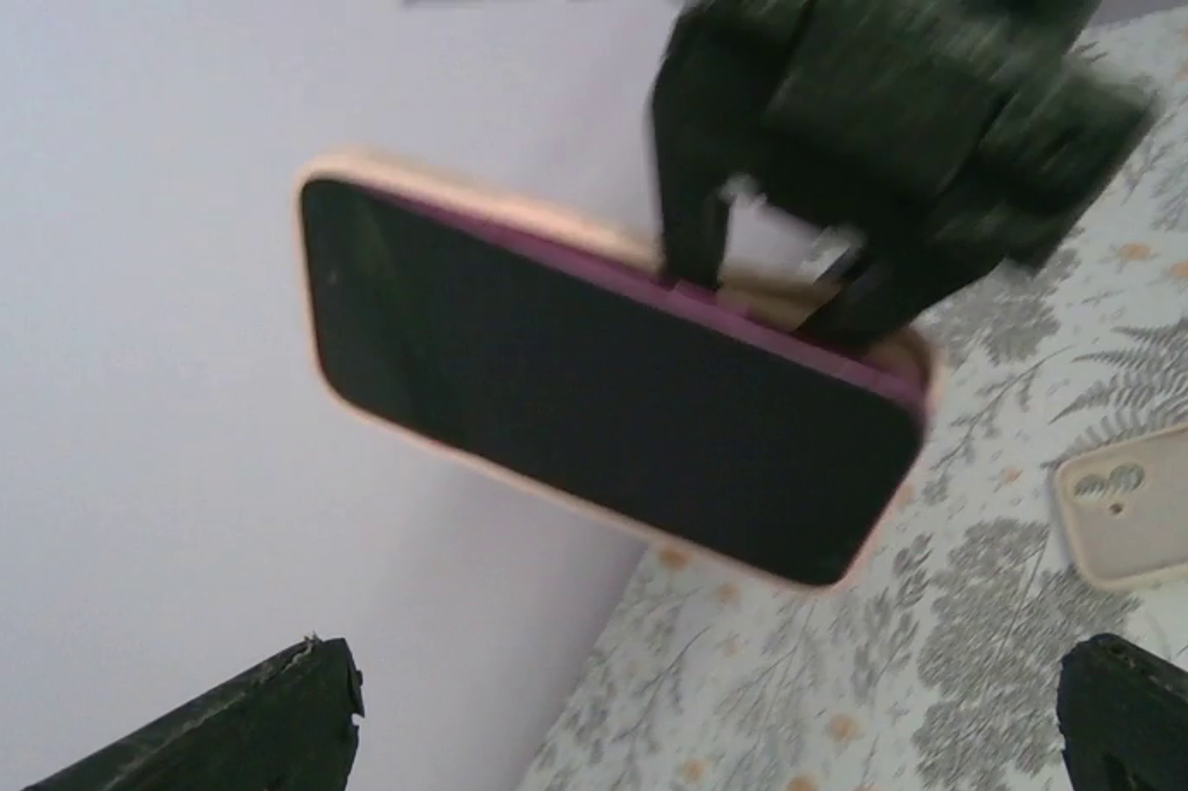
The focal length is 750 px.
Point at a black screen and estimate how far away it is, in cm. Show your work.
Position in the image: (606, 387)
Endpoints: (309, 274), (881, 510)
Size in the image = sqrt((881 - 309)^2 + (510 - 274)^2) = 619 px
Actual size: about 14.4 cm
Distance = focal length * actual size / size in the image = 750 * 14.4 / 619 = 17.4 cm
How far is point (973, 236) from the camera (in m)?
0.107
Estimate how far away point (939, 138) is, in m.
0.099
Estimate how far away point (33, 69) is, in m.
0.339
